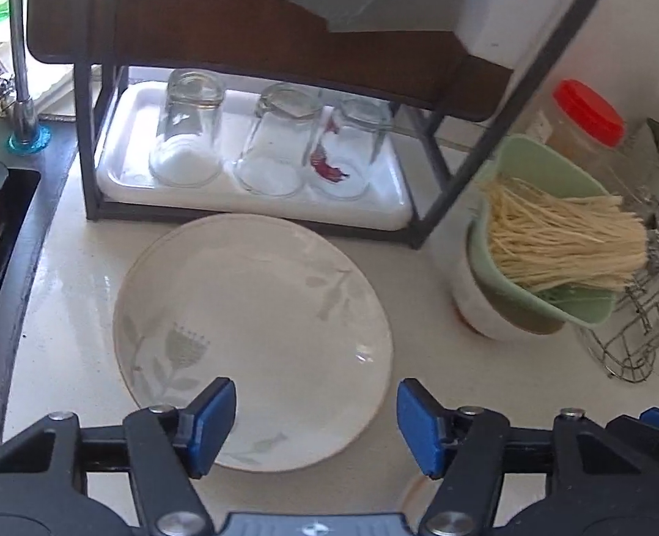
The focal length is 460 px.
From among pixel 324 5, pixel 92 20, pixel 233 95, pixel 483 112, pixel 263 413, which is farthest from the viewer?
pixel 483 112

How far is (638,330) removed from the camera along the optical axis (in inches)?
19.18

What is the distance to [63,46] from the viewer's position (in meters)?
0.281

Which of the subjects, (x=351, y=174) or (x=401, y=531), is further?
(x=351, y=174)

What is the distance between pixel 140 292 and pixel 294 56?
0.689 ft

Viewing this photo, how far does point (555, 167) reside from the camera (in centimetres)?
34.2

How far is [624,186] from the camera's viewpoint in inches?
16.84

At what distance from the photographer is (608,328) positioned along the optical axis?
465 mm

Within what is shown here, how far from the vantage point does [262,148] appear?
1.259ft

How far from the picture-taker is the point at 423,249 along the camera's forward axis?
1.398 ft

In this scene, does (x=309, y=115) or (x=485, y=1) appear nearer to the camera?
(x=485, y=1)

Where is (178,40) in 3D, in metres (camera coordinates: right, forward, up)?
(-0.111, 0.301, 0.171)

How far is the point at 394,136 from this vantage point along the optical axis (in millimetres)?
516

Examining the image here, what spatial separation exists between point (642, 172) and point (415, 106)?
33.2 cm

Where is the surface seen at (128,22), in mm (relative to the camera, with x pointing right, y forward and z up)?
(-143, 276, 179)

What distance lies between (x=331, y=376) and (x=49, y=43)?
33.6 centimetres

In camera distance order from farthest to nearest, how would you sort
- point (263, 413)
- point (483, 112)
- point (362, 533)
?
point (483, 112) > point (263, 413) > point (362, 533)

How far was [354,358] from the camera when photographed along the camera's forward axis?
1.042 ft

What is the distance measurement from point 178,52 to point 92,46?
11.0 centimetres

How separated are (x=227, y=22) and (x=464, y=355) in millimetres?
325

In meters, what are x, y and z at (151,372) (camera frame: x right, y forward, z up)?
(-0.110, 0.266, -0.064)

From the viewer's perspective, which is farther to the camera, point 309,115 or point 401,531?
point 309,115

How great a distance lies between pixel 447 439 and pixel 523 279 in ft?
0.818
